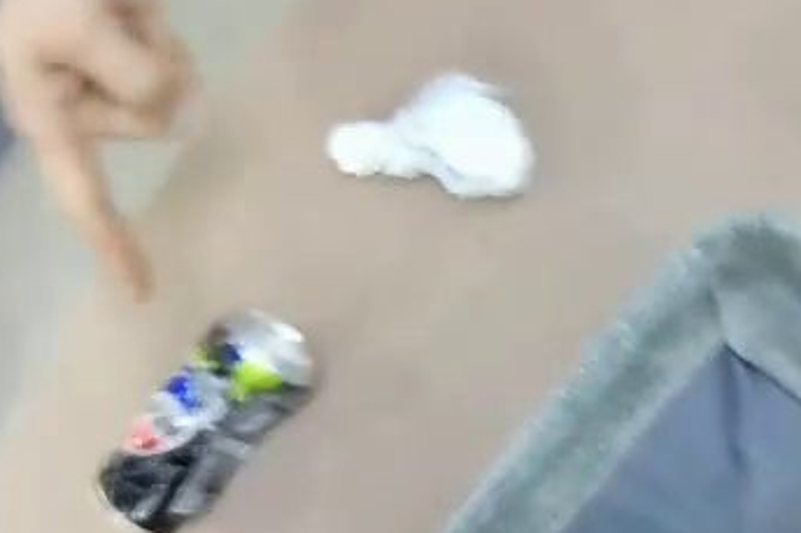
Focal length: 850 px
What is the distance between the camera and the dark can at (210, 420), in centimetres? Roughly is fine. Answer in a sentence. Relative to the camera, the dark can at (210, 420) sits at a depth of 37 centimetres.
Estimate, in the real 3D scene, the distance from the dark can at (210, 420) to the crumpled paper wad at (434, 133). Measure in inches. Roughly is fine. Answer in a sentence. The distance from the dark can at (210, 420) to the crumpled paper wad at (434, 133) is 6 inches.
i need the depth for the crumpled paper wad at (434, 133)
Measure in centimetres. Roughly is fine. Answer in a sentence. The distance between the lens and the crumpled paper wad at (434, 133) is 36 centimetres.
